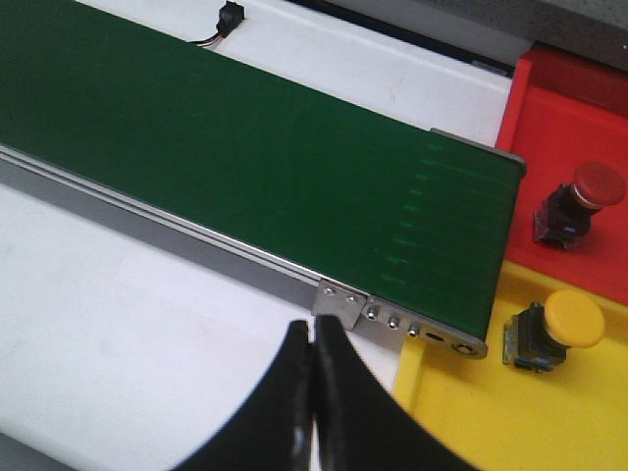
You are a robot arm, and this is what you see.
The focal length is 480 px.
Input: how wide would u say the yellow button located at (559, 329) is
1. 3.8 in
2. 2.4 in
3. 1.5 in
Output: 3. 1.5 in
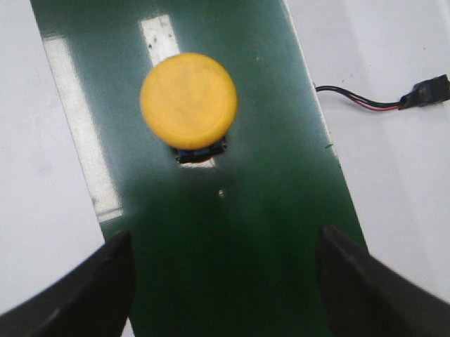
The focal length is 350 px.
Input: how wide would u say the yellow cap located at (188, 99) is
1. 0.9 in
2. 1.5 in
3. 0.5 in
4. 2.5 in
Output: 2. 1.5 in
